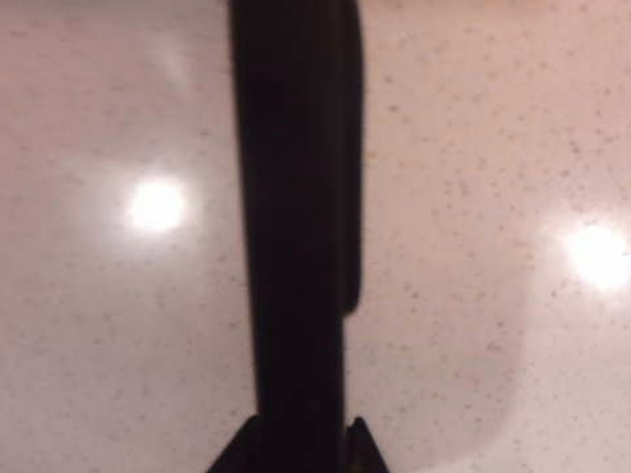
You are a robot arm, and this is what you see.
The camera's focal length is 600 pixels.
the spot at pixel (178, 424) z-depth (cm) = 18.6
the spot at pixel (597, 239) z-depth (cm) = 14.2
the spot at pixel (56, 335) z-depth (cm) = 17.6
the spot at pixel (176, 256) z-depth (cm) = 15.9
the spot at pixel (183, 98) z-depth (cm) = 14.0
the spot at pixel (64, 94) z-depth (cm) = 14.3
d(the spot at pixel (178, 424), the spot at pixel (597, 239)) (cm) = 12.9
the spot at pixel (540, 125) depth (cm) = 13.2
